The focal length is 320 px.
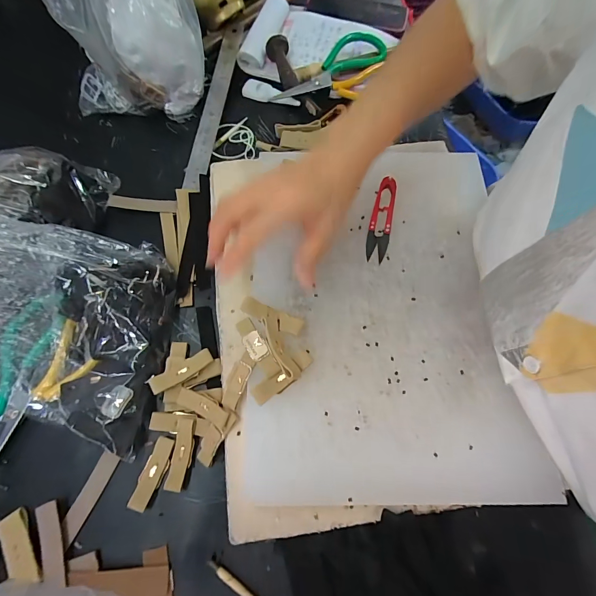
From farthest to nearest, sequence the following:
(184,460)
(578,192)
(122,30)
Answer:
1. (122,30)
2. (184,460)
3. (578,192)

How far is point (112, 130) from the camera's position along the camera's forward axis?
446mm

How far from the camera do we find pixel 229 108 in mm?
463

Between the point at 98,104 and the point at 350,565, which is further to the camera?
the point at 98,104

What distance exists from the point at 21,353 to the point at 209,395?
0.197m

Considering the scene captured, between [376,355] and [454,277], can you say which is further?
[454,277]

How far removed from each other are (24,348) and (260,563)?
11.92 inches

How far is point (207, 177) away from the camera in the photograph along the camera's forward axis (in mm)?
405

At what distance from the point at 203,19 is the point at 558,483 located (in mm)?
713

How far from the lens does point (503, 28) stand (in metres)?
0.235

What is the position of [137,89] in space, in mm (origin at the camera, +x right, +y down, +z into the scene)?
(-212, -276, 423)

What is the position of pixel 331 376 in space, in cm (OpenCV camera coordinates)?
(3.0, 7.0, 28.4)

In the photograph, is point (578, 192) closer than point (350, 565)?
Yes

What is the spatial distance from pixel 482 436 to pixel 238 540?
218 mm

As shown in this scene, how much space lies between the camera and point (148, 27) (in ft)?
1.187

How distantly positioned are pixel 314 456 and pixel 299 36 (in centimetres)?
59.1

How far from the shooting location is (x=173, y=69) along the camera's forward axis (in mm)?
398

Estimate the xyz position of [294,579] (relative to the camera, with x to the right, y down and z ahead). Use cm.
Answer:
(-0.3, 23.4, 26.5)

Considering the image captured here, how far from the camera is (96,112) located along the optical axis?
450 mm

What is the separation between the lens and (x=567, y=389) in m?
0.213

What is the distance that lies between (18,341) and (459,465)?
426mm

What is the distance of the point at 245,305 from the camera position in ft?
0.975

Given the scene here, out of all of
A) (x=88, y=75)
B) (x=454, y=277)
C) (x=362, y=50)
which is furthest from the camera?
(x=362, y=50)
